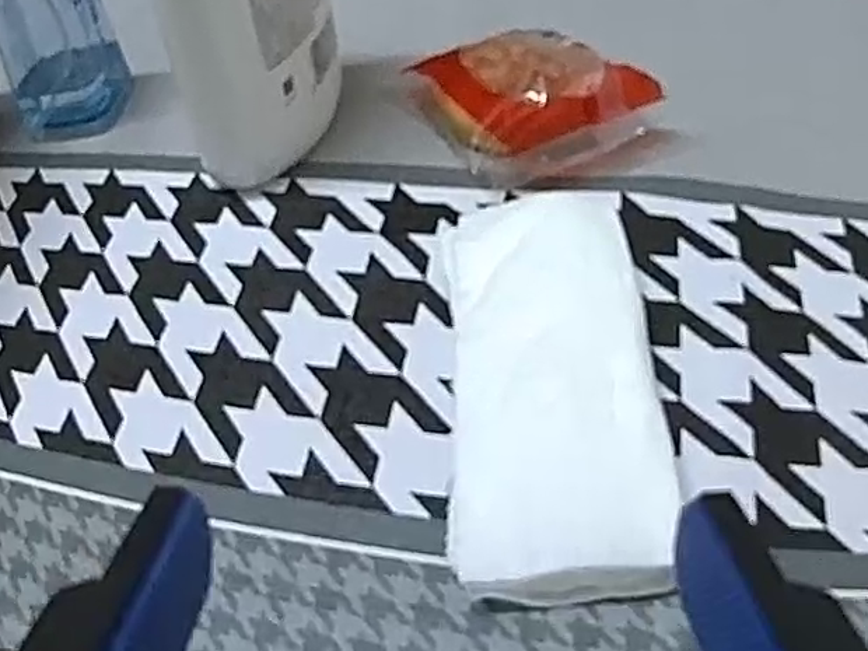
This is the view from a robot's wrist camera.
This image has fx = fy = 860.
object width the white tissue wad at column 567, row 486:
4.6cm
